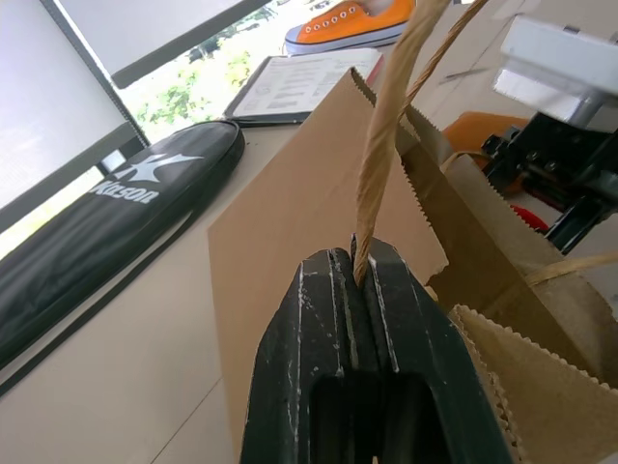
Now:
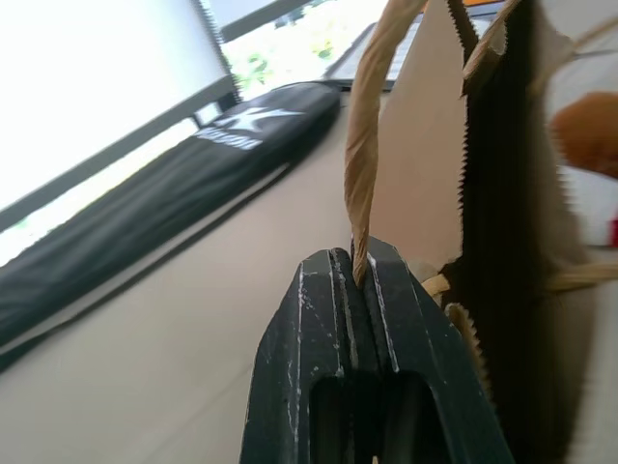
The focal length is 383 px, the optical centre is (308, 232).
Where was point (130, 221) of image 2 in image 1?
[14, 303]
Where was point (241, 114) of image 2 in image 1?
[141, 163]
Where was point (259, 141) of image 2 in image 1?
[158, 192]
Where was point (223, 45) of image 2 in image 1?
[120, 91]
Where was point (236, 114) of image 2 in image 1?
[136, 163]
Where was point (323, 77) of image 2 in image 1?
[223, 116]
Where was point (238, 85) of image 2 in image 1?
[141, 130]
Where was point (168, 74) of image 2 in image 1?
[59, 128]
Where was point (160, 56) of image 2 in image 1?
[47, 109]
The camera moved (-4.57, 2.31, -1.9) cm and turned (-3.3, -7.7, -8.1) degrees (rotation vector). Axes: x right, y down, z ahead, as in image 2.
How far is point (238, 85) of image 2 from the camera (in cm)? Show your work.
In image 1: (141, 130)
Lens distortion: small
Without the rotation = (141, 130) rotated by (3.3, 7.7, 8.1) degrees = (213, 93)
Shift in x = 213 - 238 = -25 px
Pixels from centre = 213 - 308 = -95 px
Depth = (focal length * move right - pixels from centre * move ahead) / shift = (383 * (-4.57) - (-95) * (-1.9)) / (-25) = (-1750.31 - 180.5) / (-25) = -1930.81 / (-25) = 77.2 cm
